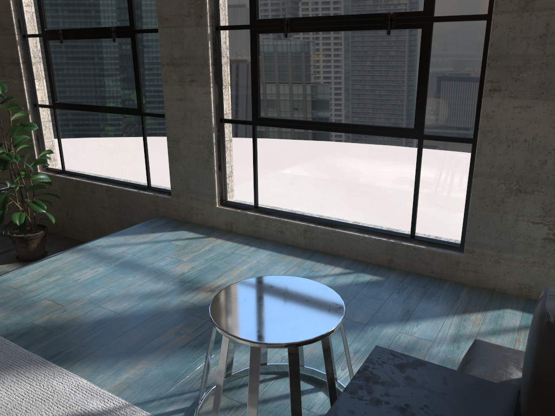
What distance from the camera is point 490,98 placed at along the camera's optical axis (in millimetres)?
2437

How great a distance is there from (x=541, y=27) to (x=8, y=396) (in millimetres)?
2796

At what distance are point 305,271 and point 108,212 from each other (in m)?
2.21

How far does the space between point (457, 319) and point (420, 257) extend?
0.54 meters

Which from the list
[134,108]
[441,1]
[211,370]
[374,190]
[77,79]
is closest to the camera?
[211,370]

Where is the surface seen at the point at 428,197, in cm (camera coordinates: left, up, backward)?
(-89, 6, -281)

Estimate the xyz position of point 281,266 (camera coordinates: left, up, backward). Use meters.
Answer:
(-0.03, -0.36, -3.01)

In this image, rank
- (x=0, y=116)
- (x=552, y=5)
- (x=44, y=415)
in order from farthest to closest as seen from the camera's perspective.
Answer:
(x=0, y=116) → (x=552, y=5) → (x=44, y=415)

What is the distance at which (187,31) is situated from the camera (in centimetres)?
333

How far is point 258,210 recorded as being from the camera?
348 cm

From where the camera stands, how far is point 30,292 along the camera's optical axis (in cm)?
270

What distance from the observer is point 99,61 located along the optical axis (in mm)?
3970

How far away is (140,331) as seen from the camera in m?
2.32

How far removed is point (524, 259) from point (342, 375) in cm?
126

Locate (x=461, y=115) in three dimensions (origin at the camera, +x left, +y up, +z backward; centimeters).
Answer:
(-99, 50, -260)

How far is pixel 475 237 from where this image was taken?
2663 millimetres

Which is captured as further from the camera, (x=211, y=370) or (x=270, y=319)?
(x=211, y=370)

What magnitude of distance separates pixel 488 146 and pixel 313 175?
1.11m

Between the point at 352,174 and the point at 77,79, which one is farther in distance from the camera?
the point at 77,79

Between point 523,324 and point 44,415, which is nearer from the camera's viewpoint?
point 44,415

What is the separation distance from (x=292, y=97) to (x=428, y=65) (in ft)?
2.90

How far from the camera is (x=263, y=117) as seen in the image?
326cm

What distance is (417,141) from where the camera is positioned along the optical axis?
276 cm
